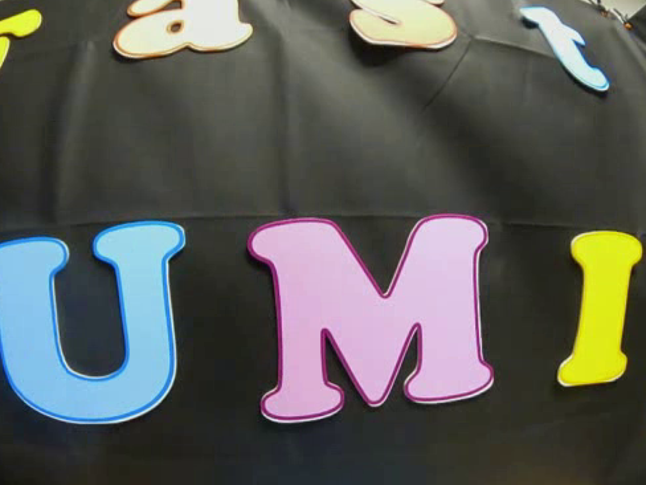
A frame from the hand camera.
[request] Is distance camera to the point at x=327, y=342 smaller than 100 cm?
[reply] yes
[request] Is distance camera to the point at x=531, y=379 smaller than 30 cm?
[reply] no
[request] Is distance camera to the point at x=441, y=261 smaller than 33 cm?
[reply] no
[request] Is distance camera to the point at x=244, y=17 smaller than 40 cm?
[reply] no
